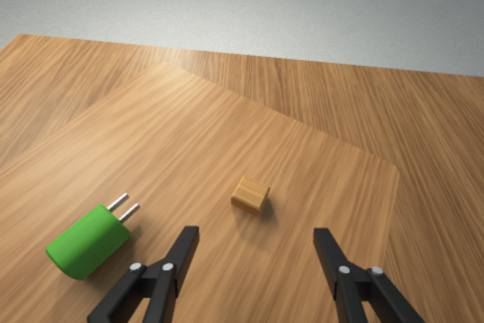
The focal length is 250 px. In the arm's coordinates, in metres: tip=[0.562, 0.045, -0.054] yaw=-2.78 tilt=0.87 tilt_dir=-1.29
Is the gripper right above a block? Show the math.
Block: at (250, 195)
Where the gripper would land if lowered vertically: (250, 251)
Offset right in the picture ≈ -0.003 m
Offset up in the picture ≈ 0.037 m
Picture right, in the arm's axes = (cos(yaw), sin(yaw)) = (cos(-2.78), sin(-2.78)) = (-0.935, -0.354)
Picture up, in the arm's axes = (-sin(yaw), cos(yaw)) = (0.354, -0.935)
Move = offset right · picture right + offset up · picture up = -0.003 · (-0.935, -0.354) + 0.037 · (0.354, -0.935) = (0.016, -0.034) m
Target = tip + move = (0.562, 0.045) + (0.016, -0.034) = (0.578, 0.011) m
Length of the move = √(0.016² + (-0.034)²) = 0.038 m
Lined up (within 0.02 m)? 0.038 ≥ 0.02, so no
